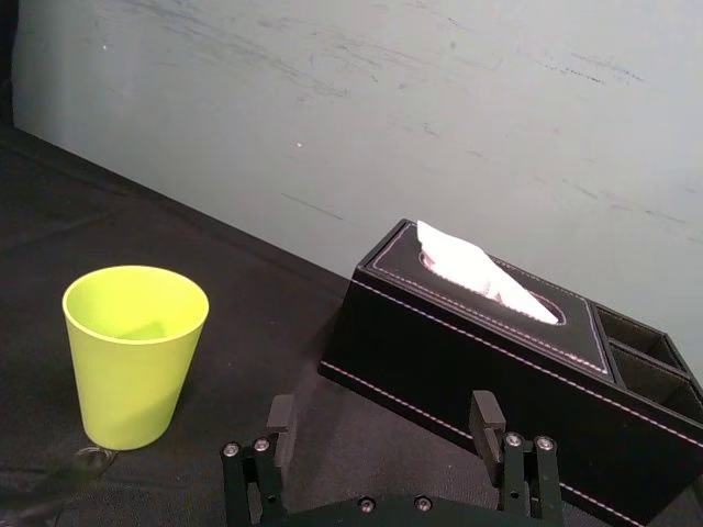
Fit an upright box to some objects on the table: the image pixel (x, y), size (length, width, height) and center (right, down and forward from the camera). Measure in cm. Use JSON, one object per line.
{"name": "yellow-green plastic cup", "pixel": [134, 332], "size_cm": [6.0, 6.0, 8.4], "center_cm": [-11.4, 5.3, 22.6]}

